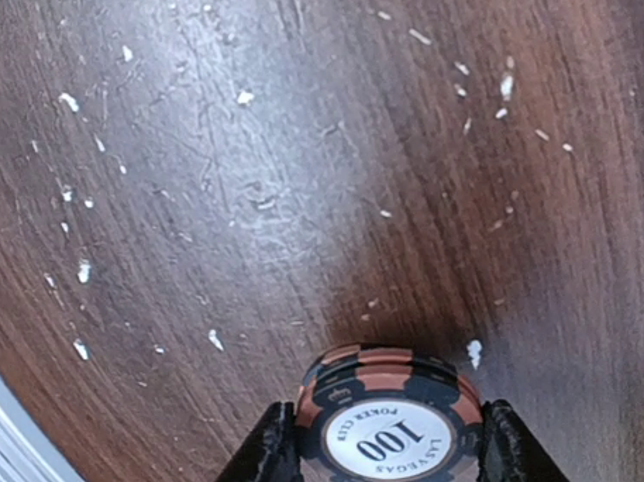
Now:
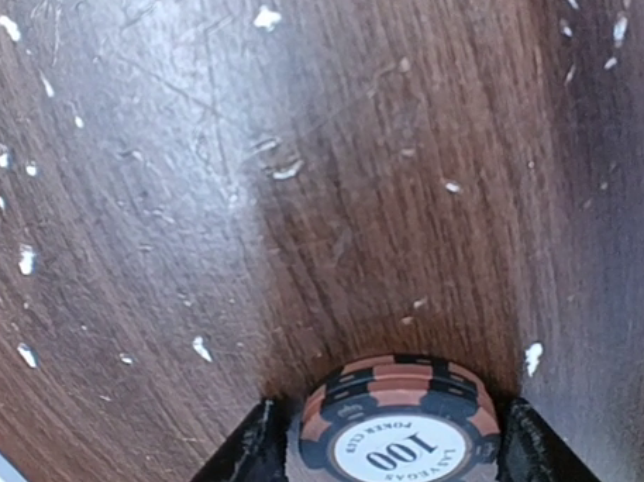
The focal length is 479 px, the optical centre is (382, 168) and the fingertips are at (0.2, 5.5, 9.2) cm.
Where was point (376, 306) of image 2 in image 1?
[340, 305]
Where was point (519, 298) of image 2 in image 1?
[452, 301]
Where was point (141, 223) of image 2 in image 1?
[169, 242]
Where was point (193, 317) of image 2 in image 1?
[208, 314]
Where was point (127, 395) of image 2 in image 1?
[159, 380]
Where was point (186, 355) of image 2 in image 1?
[204, 345]
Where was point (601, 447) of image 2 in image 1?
[559, 442]
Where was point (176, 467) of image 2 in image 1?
[199, 446]
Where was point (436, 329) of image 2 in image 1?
[389, 324]
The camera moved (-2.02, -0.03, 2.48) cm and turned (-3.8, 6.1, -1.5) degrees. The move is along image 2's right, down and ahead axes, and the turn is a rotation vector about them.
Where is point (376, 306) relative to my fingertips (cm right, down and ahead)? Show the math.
Same point in image 1: (340, 305)
Lens distortion: small
Corrected for the turn = (340, 305) rotated by (3.8, -6.1, 1.5) degrees = (286, 271)
Shift in x = 286 - 376 = -90 px
Pixels from centre = 286 - 382 = -96 px
Depth = (focal length × move right - pixels from centre × move ahead) / shift = (479 × (-2.02) - (-96) × 2.48) / (-90) = (-967.58 - (-238.08)) / (-90) = -729.5 / (-90) = 8.1 cm
Right of the camera = (x - centre x) × depth / focal length = (376 - 382) × 8.1 / 479 = -0.1 cm
Down from the camera = (y - centre y) × depth / focal length = (306 - 168) × 8.1 / 479 = 2.3 cm
From the fingertips = (right, down, depth) - fingertips = (-0.1, 2.3, 8.1) - (0.2, 5.5, 9.2) = (-0.3, -3.2, -1.1) cm
Is that point where the fingertips would close? no
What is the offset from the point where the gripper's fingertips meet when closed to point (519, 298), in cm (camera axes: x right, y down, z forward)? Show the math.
Same point in image 1: (452, 301)
Lens distortion: small
Corrected for the turn = (452, 301) rotated by (3.8, -6.1, 1.5) degrees = (397, 267)
Shift in x = 397 - 519 = -122 px
Pixels from centre = 397 - 382 = 15 px
Depth = (focal length × move right - pixels from centre × move ahead) / shift = (479 × (-2.02) - 15 × 2.48) / (-122) = (-967.58 - 37.2) / (-122) = -1004.78 / (-122) = 8.2 cm
Right of the camera ≈ 2.5 cm
Down from the camera ≈ 2.4 cm
From the fingertips = (right, down, depth) - fingertips = (2.5, 2.4, 8.2) - (0.2, 5.5, 9.2) = (2.3, -3.1, -1.0) cm
Is that point where the fingertips would close? no
